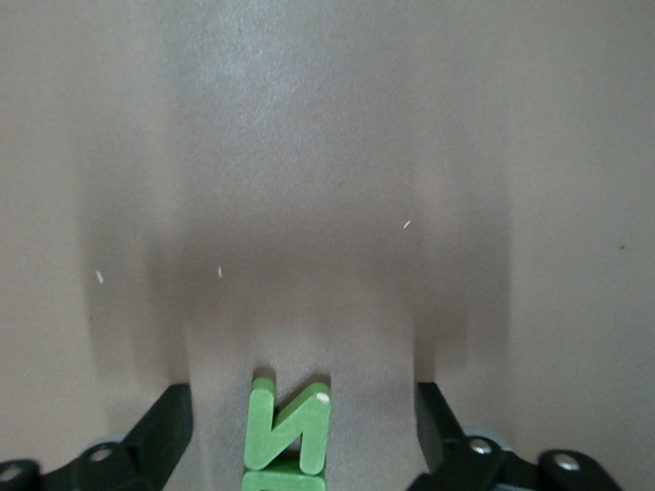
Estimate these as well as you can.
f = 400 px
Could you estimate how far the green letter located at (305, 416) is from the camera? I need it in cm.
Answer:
about 14.0 centimeters
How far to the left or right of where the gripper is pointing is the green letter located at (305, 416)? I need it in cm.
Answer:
right 0.2 centimeters
